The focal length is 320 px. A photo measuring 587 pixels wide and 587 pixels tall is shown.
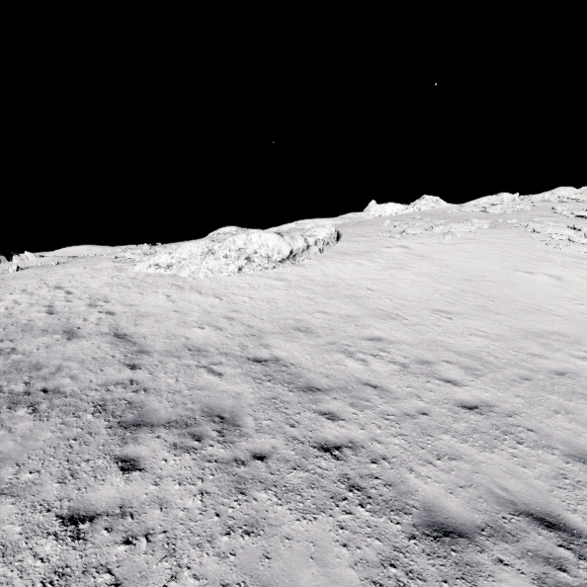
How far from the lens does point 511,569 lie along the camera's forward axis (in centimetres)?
428

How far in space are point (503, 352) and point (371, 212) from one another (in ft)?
106

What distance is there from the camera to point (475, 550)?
4491 mm

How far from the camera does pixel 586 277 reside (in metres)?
17.7

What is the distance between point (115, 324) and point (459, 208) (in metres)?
38.4

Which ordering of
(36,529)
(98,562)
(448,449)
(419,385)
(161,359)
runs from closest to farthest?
(98,562)
(36,529)
(448,449)
(419,385)
(161,359)

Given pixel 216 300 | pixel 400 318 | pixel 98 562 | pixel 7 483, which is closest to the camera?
pixel 98 562

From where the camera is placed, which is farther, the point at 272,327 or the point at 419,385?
the point at 272,327

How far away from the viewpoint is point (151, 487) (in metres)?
5.11

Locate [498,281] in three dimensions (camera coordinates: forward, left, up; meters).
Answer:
(17.46, -11.27, 0.69)

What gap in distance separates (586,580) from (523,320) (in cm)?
1131

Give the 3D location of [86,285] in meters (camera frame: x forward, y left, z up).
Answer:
(19.80, 13.03, 0.54)

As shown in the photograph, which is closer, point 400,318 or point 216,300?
point 400,318

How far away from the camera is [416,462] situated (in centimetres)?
606

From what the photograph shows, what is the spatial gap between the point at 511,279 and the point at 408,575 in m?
17.8

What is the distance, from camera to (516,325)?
1305cm

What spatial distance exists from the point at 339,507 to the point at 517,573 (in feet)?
7.79

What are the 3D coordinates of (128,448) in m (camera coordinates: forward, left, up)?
(5.93, 3.07, -2.88)

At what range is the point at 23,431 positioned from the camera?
20.6 ft

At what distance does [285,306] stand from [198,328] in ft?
14.1

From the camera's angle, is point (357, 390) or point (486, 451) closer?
point (486, 451)

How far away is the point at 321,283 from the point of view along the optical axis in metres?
18.3

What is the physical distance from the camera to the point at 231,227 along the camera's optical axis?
138 feet
